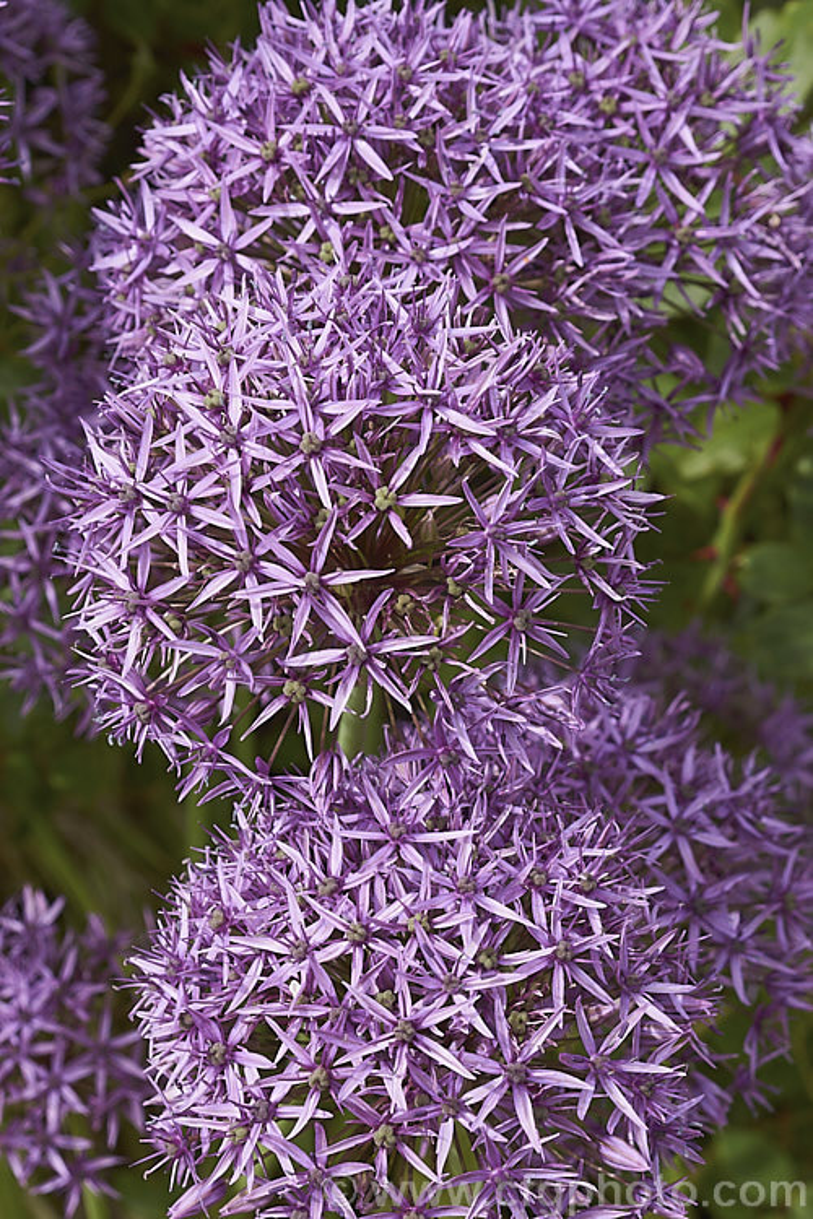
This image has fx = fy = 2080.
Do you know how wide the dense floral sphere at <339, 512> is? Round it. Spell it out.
Ten centimetres

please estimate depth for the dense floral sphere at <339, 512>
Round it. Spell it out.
Thirty-six centimetres

